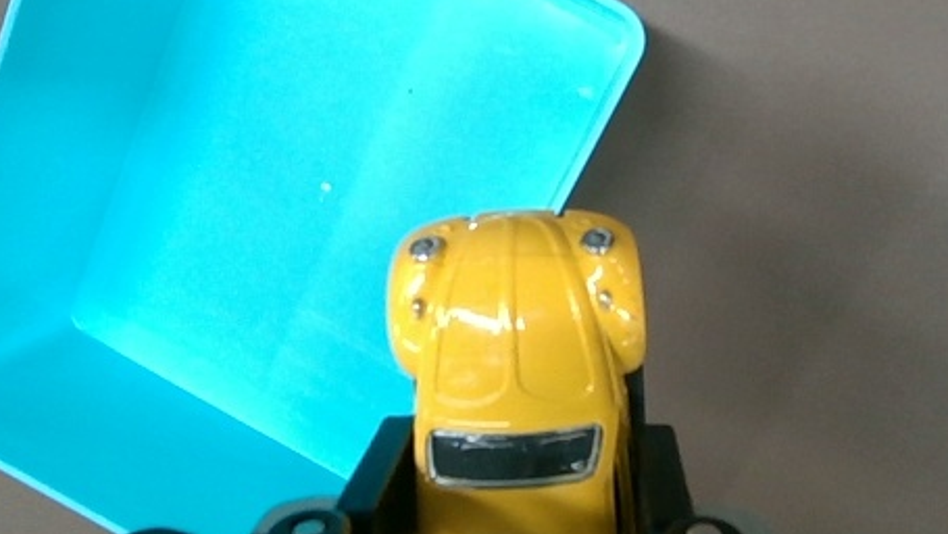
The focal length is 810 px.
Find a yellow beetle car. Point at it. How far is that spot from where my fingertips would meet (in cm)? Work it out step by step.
Where the fingertips would meet: pixel (526, 496), depth ~ 16.4 cm
Yellow beetle car: pixel (517, 391), depth ~ 14.1 cm
Forward = object depth - fingertip depth = 14.1 - 16.4 = -2.3 cm
Right of the fingertips ~ 0.0 cm
Down from the fingertips ~ -2.7 cm
Total distance = sqrt(forward**2 + right**2 + down**2) = sqrt((-2.3)**2 + 0.0**2 + (-2.7)**2) = 3.5 cm
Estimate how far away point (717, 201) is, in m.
0.409
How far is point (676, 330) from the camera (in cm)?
42.4
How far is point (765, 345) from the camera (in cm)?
41.9
